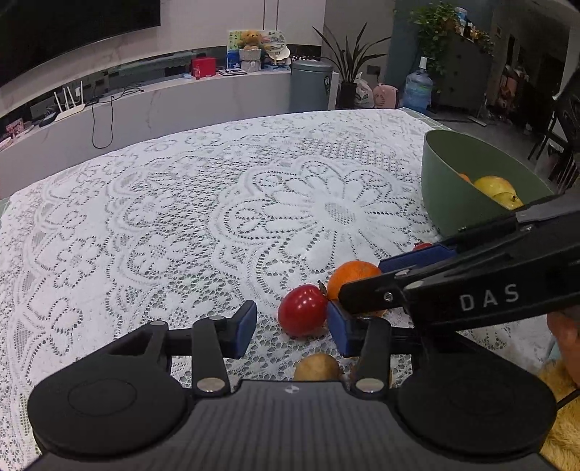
Input: Width of the red tomato at pixel (x=303, y=308) please. I need it in centimetres.
Output: ~3.4 centimeters
Input: How far off is the green bowl from whoever took this picture in centimetres?
Output: ~21.0 centimeters
Input: Estimate, in the real 3D scene, the distance from the green bowl at pixel (x=454, y=203) to the red tomato at pixel (x=303, y=308). I need it in centimetres.
Output: ~16.5 centimeters
